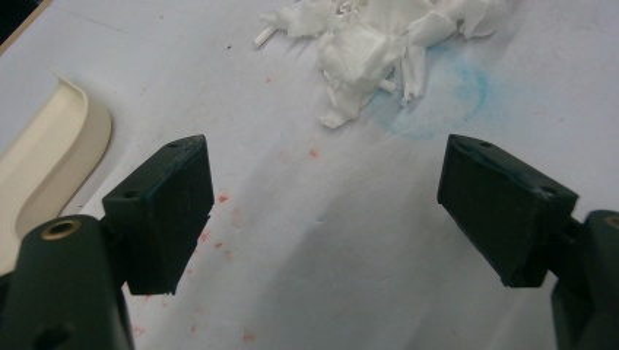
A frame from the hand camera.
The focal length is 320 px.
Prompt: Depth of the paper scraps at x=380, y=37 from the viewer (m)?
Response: Around 0.120 m.

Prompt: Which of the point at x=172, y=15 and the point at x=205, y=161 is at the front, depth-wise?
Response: The point at x=205, y=161 is the nearer one.

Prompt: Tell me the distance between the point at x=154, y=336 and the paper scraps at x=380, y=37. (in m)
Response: Somewhere around 0.147 m.

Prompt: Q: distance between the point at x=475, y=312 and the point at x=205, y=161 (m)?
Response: My estimate is 0.095 m.

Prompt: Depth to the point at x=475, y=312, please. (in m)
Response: It's 0.093 m away.

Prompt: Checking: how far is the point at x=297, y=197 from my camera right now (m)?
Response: Approximately 0.129 m.

